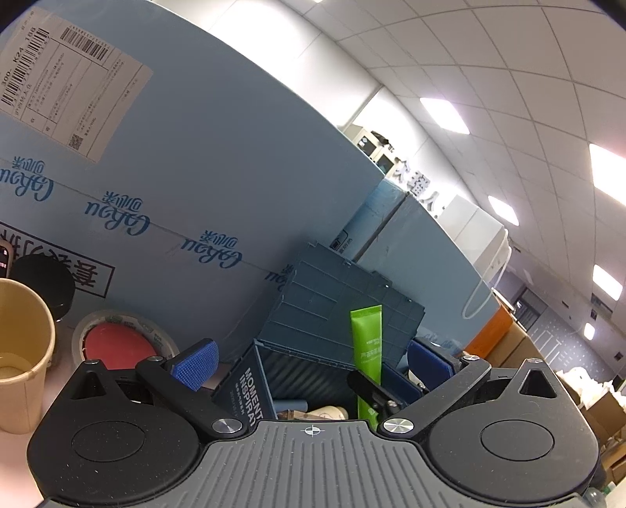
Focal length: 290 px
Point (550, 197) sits 100.2 inches from the camera.
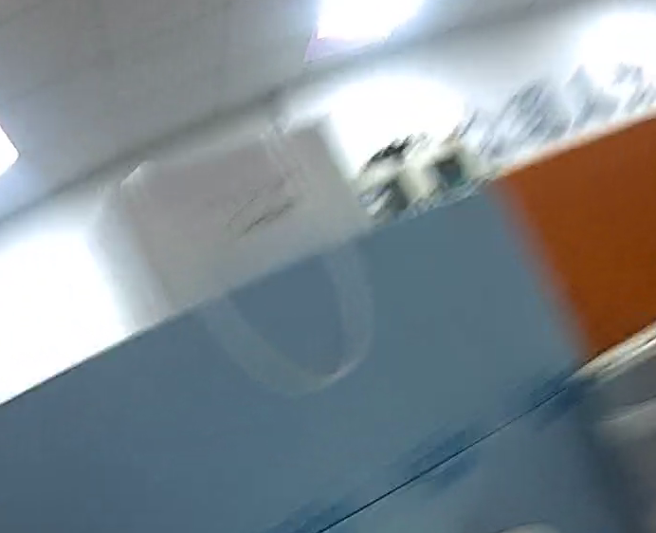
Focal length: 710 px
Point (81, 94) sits 123.0 inches from the camera.
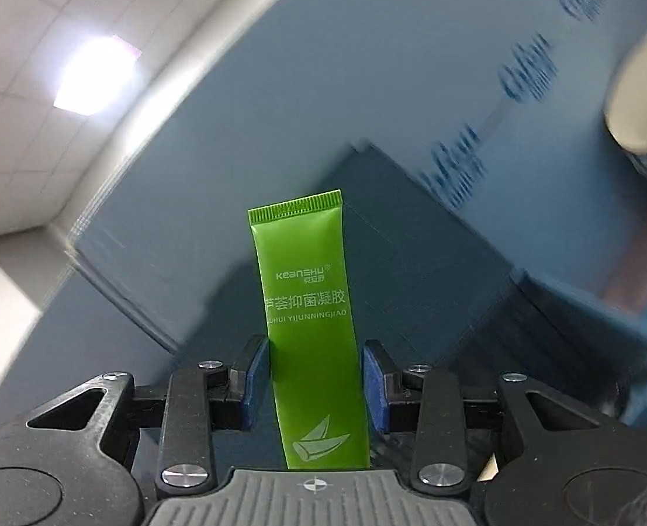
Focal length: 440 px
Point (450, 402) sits 3.2 inches from the camera.
